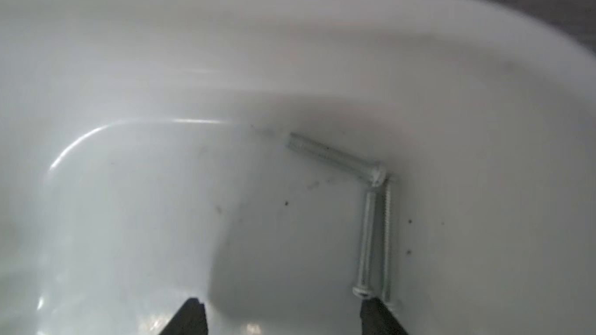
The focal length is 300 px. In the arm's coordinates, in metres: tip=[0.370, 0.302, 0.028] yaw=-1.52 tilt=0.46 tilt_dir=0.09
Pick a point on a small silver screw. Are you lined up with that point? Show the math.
Small silver screw: at (370, 171)
Where the gripper would land: (296, 295)
Gap right in the image ≈ 0.025 m
Gap up in the image ≈ 0.041 m
Image right, in the arm's axes = (cos(yaw), sin(yaw)) = (cos(-1.52), sin(-1.52)) = (0.051, -0.999)
Image up, in the arm's axes = (-sin(yaw), cos(yaw)) = (0.999, 0.051)
Move = gap right × image right + gap up × image up = 0.025 × (0.051, -0.999) + 0.041 × (0.999, 0.051) = (0.042, -0.023) m
New position = tip + move = (0.370, 0.302) + (0.042, -0.023) = (0.412, 0.279) m
Distance to move = √(0.042² + (-0.023)²) = 0.048 m
Lined up (within 0.02 m)? 0.048 ≥ 0.02, so no
